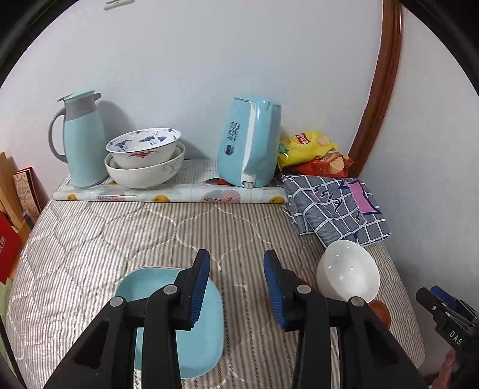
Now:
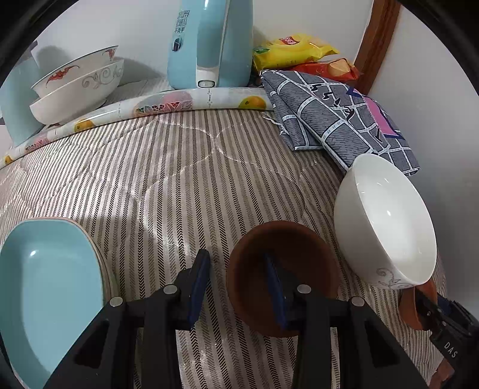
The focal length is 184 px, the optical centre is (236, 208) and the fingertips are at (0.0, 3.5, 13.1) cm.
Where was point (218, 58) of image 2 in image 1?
[258, 170]
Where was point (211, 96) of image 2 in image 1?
[252, 196]
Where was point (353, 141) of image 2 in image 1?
[331, 232]
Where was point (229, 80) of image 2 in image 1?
[262, 180]
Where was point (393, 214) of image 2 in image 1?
[353, 272]
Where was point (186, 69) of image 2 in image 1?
[234, 171]
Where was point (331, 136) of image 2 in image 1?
[319, 230]
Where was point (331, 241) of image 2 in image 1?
[316, 287]
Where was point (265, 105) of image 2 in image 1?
[284, 201]
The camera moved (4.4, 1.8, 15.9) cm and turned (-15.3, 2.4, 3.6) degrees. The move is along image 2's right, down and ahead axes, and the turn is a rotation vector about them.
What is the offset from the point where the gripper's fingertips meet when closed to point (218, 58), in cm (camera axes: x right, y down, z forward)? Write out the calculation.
Match in image 1: (258, 170)
Lens distortion: too large to triangulate
Depth ~ 17.6 cm
Right of the camera ~ -2.4 cm
Down from the camera ~ -19.2 cm
Offset = (right, down, depth) - fingertips = (-2.4, -19.2, 17.6) - (0.0, 3.5, 13.1) = (-2.4, -22.7, 4.5) cm
Between the fingers? no
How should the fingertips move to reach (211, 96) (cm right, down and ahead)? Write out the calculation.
Match in image 1: (252, 196)
Lens distortion: too large to triangulate
Depth ~ 20.6 cm
Right of the camera ~ -3.2 cm
Down from the camera ~ -14.5 cm
Offset = (right, down, depth) - fingertips = (-3.2, -14.5, 20.6) - (0.0, 3.5, 13.1) = (-3.2, -18.0, 7.5) cm
Between the fingers? no
